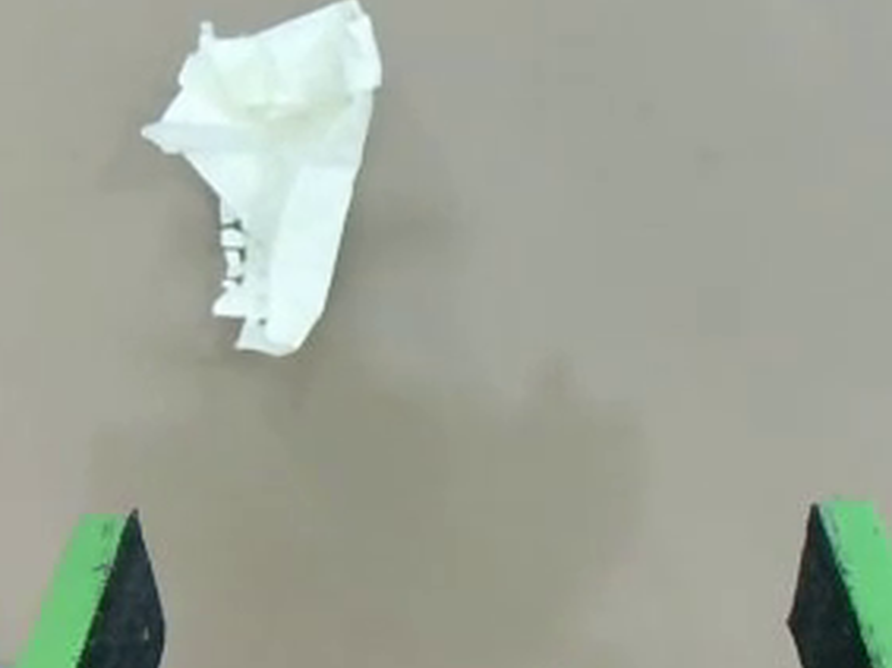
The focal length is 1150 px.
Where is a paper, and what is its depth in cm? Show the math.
Location: (275, 105)
Endpoints: (145, 136), (350, 187)
Size in pixels = √((350 − 145)² + (187 − 136)²) = 211 px
Actual size ≈ 6.0 cm
Depth = focal length × actual size / size in pixels = 1150 × 6.0 / 211 = 32.7 cm
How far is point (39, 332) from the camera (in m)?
0.323
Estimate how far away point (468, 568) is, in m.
0.334
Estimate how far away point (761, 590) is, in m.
0.345
